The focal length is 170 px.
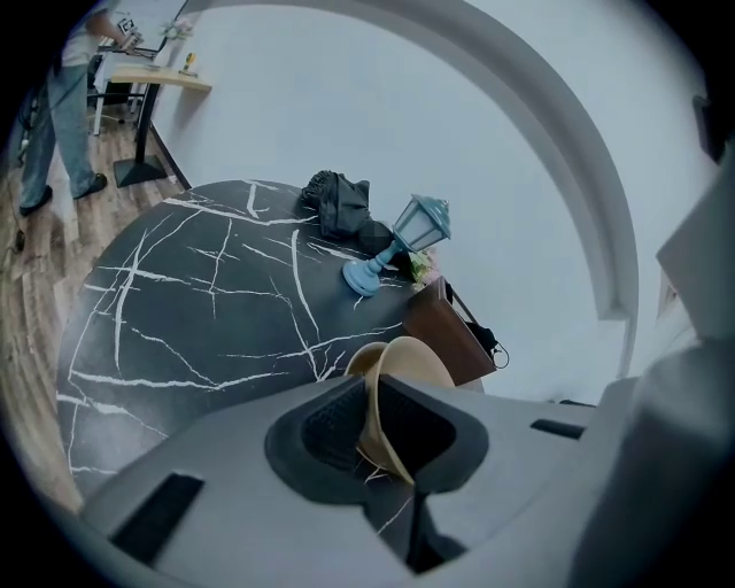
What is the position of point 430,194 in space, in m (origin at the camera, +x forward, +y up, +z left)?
(0.512, 0.320, -0.202)

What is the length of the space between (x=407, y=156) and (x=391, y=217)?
0.700 feet

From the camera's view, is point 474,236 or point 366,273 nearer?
point 366,273

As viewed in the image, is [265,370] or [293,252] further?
[293,252]

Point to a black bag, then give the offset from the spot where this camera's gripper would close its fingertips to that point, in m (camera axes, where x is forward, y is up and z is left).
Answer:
(340, 200), offset (0.189, 0.223, 0.061)

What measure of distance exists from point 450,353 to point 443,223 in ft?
0.78

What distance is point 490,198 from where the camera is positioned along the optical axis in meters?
0.46

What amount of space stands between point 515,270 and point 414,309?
0.51 meters

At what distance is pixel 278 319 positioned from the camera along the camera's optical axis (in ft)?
0.54

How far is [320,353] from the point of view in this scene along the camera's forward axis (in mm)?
176

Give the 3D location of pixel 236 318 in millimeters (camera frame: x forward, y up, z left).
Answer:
(133, -25, 120)

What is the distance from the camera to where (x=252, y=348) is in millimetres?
130

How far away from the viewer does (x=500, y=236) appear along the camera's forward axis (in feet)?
1.64

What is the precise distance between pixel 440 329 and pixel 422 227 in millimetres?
181

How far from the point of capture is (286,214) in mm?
270

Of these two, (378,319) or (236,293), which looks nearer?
(236,293)

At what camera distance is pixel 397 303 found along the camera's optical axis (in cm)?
36.2

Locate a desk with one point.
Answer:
(161, 75)

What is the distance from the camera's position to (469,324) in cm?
33.5
